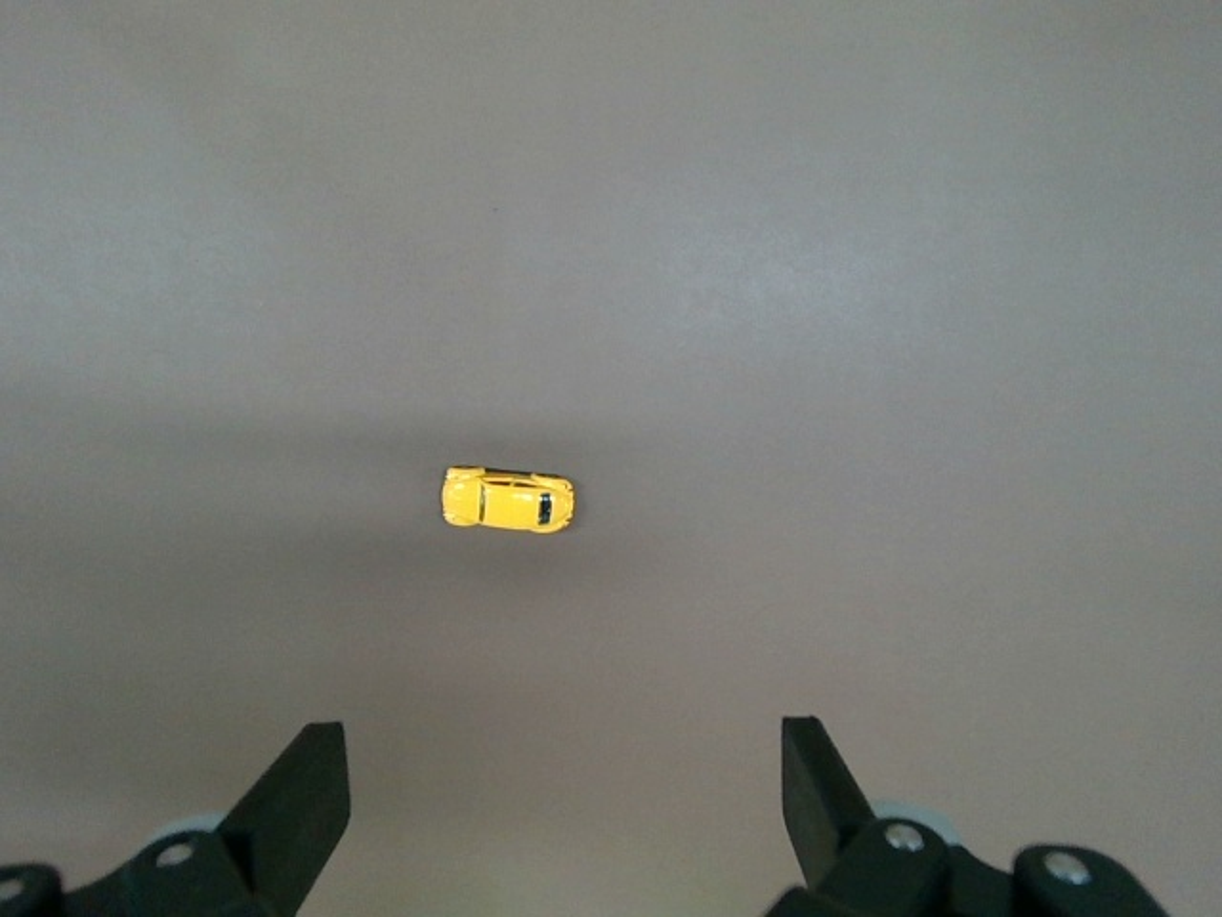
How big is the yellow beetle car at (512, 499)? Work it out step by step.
Real size ≈ 10.3 cm
Edges: (441, 493), (572, 505)
Apparent size = √((572 − 441)² + (505 − 493)²) = 132 px
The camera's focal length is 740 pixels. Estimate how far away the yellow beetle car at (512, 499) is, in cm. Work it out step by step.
Distance from the camera = focal length × real size / apparent size = 740 × 10.3 / 132 = 57.7 cm
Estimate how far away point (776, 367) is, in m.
0.587
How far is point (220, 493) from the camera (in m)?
0.625
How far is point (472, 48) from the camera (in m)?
0.562
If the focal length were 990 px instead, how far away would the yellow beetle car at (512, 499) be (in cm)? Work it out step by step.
Distance from the camera = focal length × real size / apparent size = 990 × 10.3 / 132 = 77.2 cm
